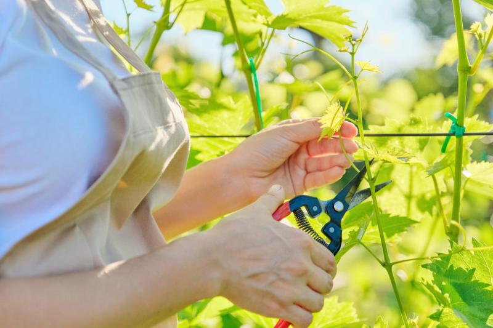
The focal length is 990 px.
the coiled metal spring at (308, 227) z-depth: 1.11 meters
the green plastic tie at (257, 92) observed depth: 1.32 meters
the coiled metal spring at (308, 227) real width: 0.01 meters
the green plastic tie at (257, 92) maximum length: 0.10 meters
